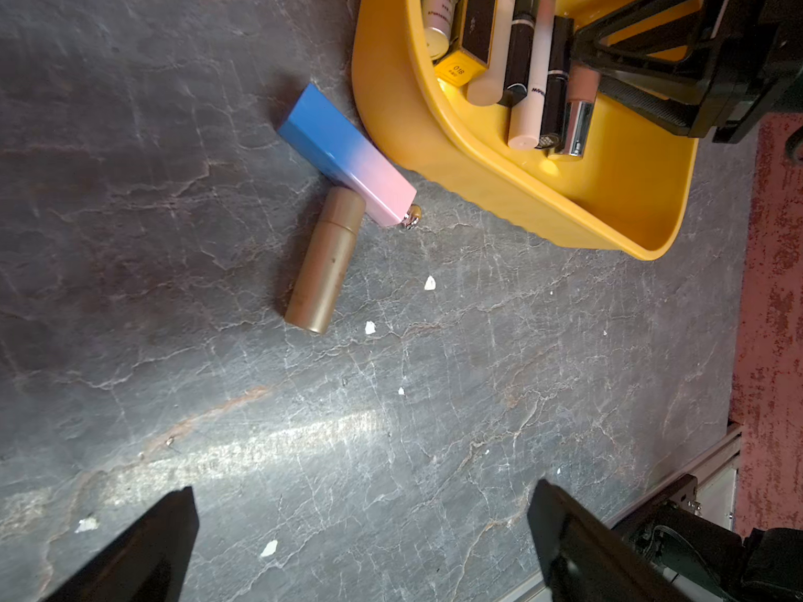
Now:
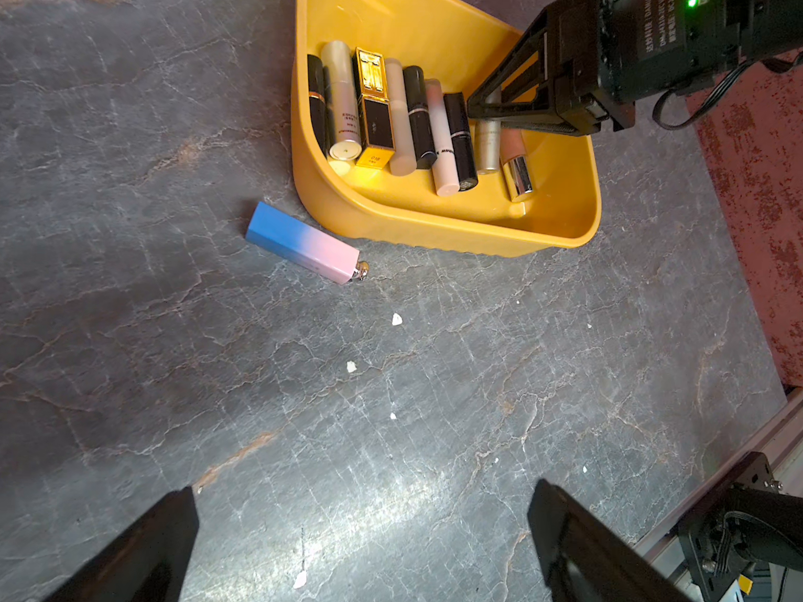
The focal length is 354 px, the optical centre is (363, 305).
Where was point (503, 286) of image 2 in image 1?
[543, 272]
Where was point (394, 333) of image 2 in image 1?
[424, 299]
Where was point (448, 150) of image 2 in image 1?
[540, 90]
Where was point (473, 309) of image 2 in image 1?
[508, 290]
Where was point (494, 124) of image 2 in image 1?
[593, 77]
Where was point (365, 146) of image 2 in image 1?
[453, 48]
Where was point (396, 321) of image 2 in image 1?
[429, 285]
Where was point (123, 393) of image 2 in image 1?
[80, 304]
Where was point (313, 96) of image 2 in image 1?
out of view
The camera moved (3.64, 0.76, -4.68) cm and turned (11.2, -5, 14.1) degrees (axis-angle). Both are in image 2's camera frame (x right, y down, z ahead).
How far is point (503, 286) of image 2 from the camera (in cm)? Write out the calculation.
Match in image 1: (543, 272)
Lens distortion: small
Without the rotation = (543, 272) rotated by (-11.2, 5, -14.1) degrees = (576, 292)
Shift in x = 576 - 503 = 73 px
Pixels from centre = 576 - 363 = 213 px
Depth = (focal length * move right - pixels from centre * move ahead) / shift = (354 * 3.64 - 213 * (-4.68)) / 73 = (1288.56 - (-996.84)) / 73 = 2285.4 / 73 = 31.3 cm
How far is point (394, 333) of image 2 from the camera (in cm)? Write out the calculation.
Match in image 1: (424, 299)
Lens distortion: small
Without the rotation = (424, 299) rotated by (-11.2, 5, -14.1) degrees = (462, 350)
Shift in x = 462 - 394 = 68 px
Pixels from centre = 462 - 363 = 99 px
Depth = (focal length * move right - pixels from centre * move ahead) / shift = (354 * 3.64 - 99 * (-4.68)) / 68 = (1288.56 - (-463.32)) / 68 = 1751.88 / 68 = 25.8 cm
